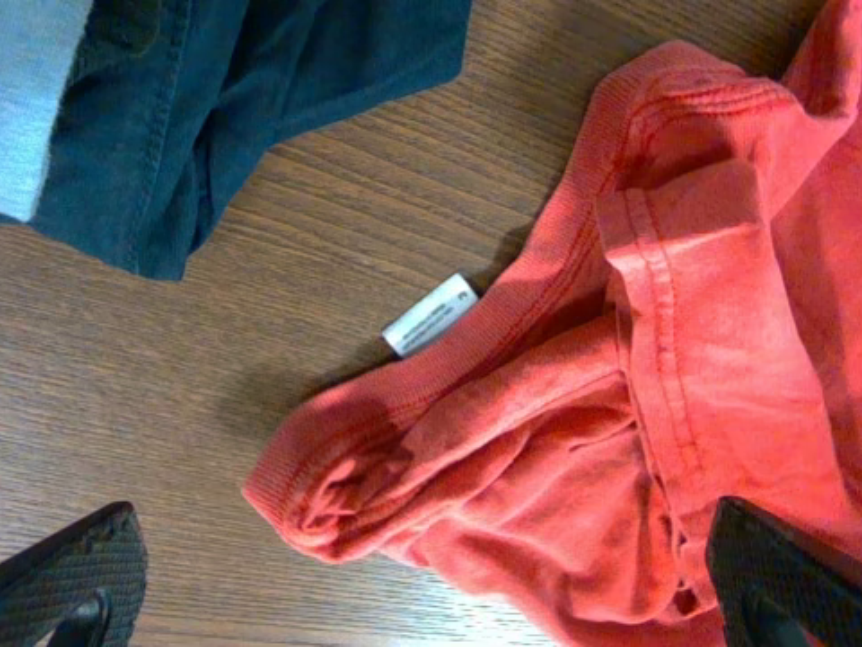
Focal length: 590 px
Which way do you shift the gripper sideways to widen the gap between it and the dark blue garment located at 255,70?

right

Express, in the camera's frame, the shift needed to bring the dark blue garment located at 255,70 to the location of the small white tag located at 412,333: left/right, up/down, forward/back. Use millimetres. Positive means left and up and forward.

-37, -66, 55

